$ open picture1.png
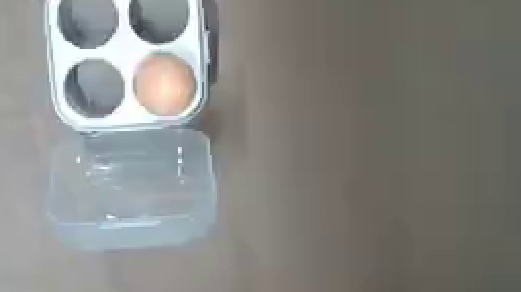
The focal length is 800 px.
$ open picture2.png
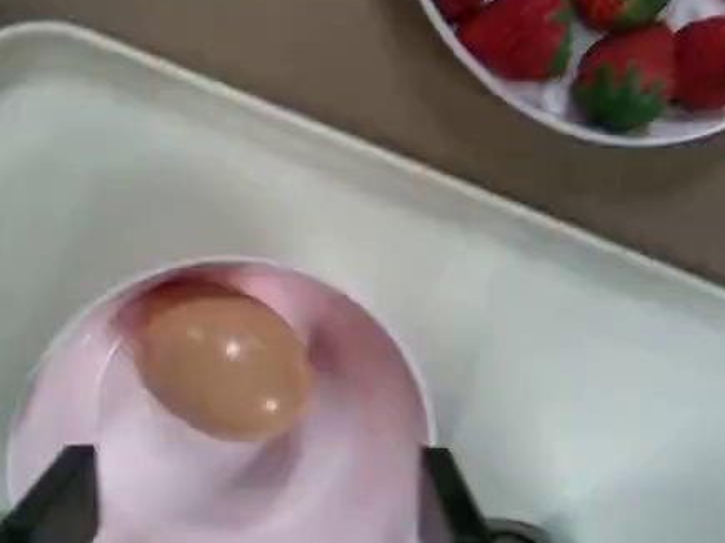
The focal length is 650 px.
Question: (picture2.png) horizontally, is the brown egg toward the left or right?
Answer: left

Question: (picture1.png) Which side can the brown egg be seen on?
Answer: left

